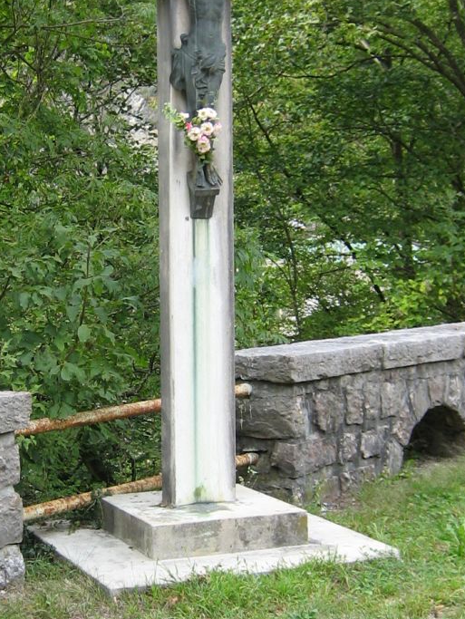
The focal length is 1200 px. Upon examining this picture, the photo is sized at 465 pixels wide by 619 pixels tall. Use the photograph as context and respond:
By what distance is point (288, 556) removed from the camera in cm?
542

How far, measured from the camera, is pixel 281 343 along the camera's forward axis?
27.6 ft

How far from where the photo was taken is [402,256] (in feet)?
36.0

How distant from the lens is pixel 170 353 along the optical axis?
5.59 meters

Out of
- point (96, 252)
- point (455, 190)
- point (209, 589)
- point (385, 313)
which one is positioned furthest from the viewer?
point (455, 190)

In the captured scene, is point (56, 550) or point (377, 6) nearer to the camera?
point (56, 550)

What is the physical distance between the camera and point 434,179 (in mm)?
11768

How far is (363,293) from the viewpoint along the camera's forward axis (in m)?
11.2

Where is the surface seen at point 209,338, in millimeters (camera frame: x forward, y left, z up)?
(5665, 108, -137)

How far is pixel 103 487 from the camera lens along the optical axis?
6408 mm

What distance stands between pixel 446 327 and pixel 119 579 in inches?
179

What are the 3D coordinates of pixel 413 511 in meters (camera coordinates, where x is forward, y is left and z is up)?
(6.76, -1.00, -1.12)

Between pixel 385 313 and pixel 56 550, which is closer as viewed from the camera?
pixel 56 550

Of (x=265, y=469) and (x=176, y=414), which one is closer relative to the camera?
(x=176, y=414)

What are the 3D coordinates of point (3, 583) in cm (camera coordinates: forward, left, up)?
(516, 100, -119)

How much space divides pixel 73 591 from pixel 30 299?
1.51 m

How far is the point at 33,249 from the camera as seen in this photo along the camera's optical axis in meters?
6.10

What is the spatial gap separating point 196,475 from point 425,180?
6.71m

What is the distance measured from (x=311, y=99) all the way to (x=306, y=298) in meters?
1.91

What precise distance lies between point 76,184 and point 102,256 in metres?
0.93

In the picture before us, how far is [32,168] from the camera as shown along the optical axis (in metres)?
6.92

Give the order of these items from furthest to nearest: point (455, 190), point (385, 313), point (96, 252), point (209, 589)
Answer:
point (455, 190) > point (385, 313) > point (96, 252) > point (209, 589)

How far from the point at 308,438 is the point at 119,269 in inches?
59.2
